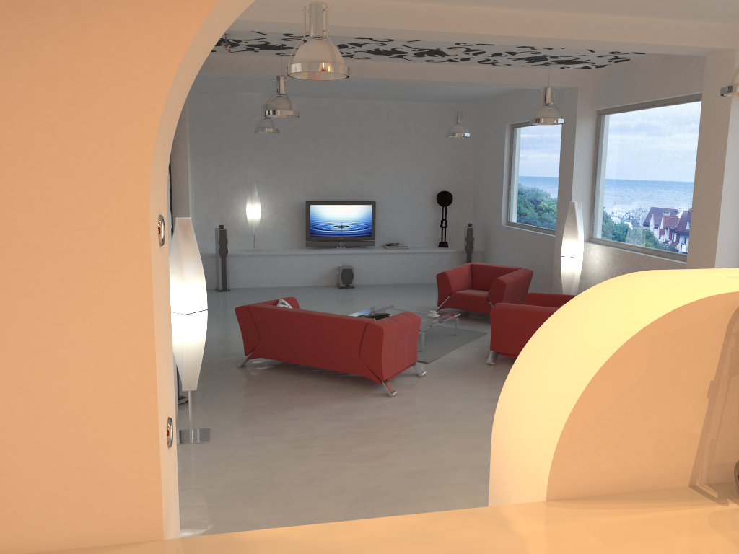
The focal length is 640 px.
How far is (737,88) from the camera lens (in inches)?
170

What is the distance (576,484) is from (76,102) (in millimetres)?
2042

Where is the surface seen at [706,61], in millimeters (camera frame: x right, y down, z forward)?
(3303, -2113, 6278)

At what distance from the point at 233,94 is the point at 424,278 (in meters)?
4.97

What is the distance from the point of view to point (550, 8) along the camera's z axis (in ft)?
17.4

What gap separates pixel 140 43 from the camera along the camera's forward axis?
1767mm

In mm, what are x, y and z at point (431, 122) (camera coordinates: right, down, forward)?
(1218, -3042, 12637)

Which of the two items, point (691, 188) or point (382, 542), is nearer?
point (382, 542)

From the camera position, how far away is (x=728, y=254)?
6.23 m

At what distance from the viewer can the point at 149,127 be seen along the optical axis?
181cm

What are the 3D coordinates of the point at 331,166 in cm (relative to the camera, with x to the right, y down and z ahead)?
(-73, -214, 1237)

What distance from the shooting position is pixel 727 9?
5.27m

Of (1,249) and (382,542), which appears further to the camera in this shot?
(382,542)

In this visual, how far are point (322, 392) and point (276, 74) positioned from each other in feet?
13.1

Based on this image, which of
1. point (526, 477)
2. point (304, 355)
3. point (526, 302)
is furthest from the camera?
point (526, 302)

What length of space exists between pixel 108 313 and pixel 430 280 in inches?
427

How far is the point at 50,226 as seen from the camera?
5.89 ft

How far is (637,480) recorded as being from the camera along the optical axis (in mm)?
2342

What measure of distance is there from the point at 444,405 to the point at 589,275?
3869 millimetres

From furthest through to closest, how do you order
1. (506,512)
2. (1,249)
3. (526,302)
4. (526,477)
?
(526,302), (526,477), (506,512), (1,249)

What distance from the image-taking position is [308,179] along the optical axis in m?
12.3

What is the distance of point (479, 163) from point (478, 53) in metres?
5.36
